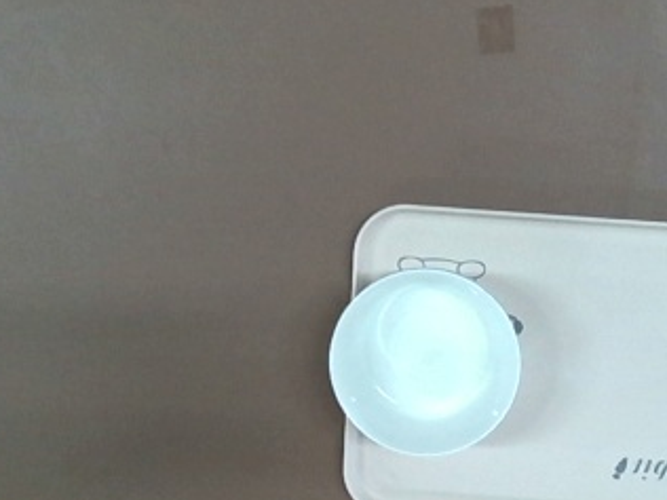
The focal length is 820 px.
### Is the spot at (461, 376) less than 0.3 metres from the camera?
No.

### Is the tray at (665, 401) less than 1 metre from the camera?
Yes.

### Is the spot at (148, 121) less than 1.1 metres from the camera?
Yes.

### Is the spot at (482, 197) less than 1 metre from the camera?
Yes.

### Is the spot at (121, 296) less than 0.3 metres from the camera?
No.

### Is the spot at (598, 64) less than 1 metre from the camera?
Yes.

